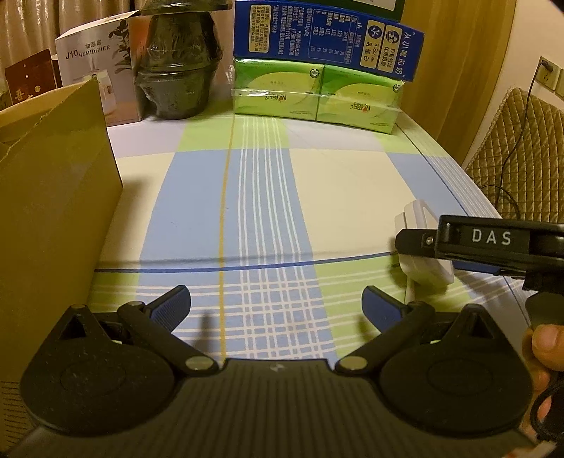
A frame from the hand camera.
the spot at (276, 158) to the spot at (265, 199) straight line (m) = 0.077
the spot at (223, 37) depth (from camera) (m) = 0.347
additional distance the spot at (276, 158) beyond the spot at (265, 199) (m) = 0.052
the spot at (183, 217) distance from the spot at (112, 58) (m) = 0.289
